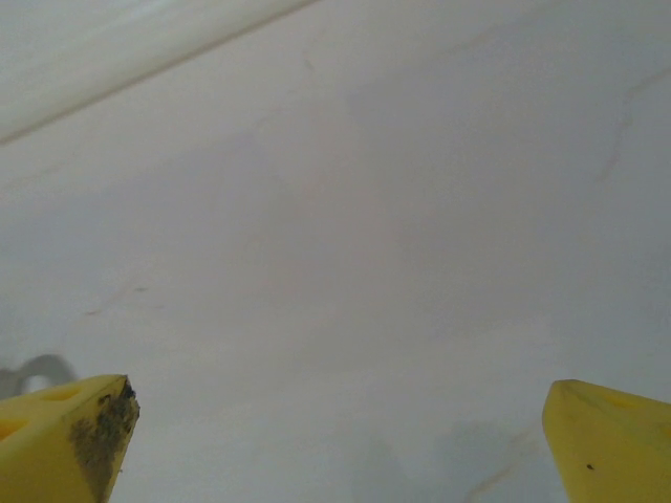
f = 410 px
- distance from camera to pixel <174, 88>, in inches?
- around 14.7 inches
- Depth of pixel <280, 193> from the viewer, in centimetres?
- around 29.1 centimetres
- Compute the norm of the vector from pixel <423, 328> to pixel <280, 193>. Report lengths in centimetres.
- around 13.7 centimetres
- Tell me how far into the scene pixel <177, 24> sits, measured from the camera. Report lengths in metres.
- around 0.374 metres
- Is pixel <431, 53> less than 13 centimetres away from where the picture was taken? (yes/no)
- no
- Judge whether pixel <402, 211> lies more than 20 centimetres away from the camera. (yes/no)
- yes
